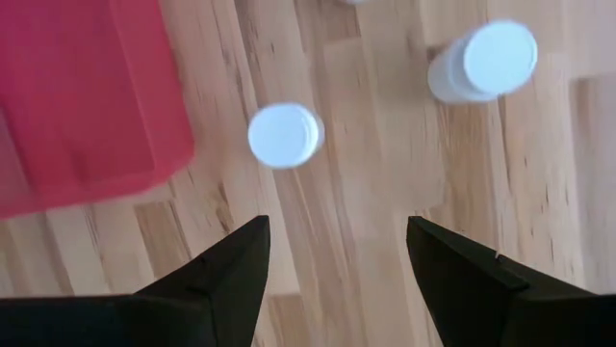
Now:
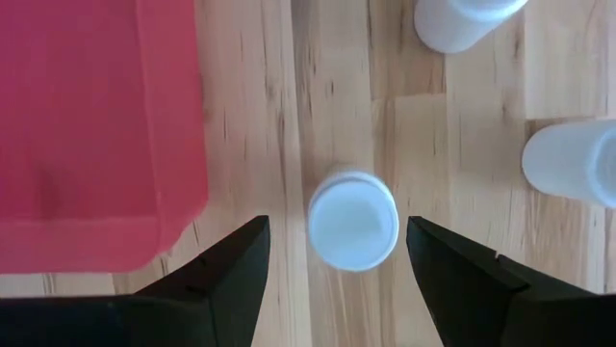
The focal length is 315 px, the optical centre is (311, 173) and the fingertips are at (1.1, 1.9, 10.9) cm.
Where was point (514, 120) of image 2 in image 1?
[417, 47]
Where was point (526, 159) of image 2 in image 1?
[431, 79]
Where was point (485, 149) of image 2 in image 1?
[398, 76]
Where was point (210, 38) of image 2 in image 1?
[175, 25]
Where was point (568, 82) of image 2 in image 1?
[455, 10]
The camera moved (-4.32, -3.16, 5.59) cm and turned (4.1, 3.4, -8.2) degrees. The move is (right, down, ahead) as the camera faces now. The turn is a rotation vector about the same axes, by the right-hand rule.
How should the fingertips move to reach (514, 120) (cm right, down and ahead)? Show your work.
In image 1: (417, 47)
Lens distortion: small
With the camera's turn undone = (417, 47) rotated by (-4.1, -3.4, 8.2) degrees = (409, 89)
Shift in x = 409 - 514 = -105 px
Pixels from centre = 409 - 311 = 98 px
Depth = (focal length · move right - pixels from centre · move ahead) / shift = (315 · (-4.32) - 98 · 5.59) / (-105) = (-1360.8 - 547.82) / (-105) = -1908.62 / (-105) = 18.2 cm
Right of the camera ≈ 11.9 cm
Down from the camera ≈ -3.1 cm
From the fingertips = (right, down, depth) - fingertips = (11.9, -3.1, 18.2) - (1.1, 1.9, 10.9) = (10.8, -5.0, 7.3) cm
Between the fingers? no
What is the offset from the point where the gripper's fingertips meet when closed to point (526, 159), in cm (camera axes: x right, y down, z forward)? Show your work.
In image 1: (431, 79)
Lens distortion: small
With the camera's turn undone = (431, 79) rotated by (-4.1, -3.4, 8.2) degrees = (418, 121)
Shift in x = 418 - 526 = -108 px
Pixels from centre = 418 - 311 = 107 px
Depth = (focal length · move right - pixels from centre · move ahead) / shift = (315 · (-4.32) - 107 · 5.59) / (-108) = (-1360.8 - 598.13) / (-108) = -1958.93 / (-108) = 18.1 cm
Right of the camera = (x - centre x) · depth / focal length = (526 - 311) · 18.1 / 315 = 12.4 cm
Down from the camera = (y - centre y) · depth / focal length = (159 - 173) · 18.1 / 315 = -0.8 cm
From the fingertips = (right, down, depth) - fingertips = (12.4, -0.8, 18.1) - (1.1, 1.9, 10.9) = (11.3, -2.7, 7.2) cm
Between the fingers? no
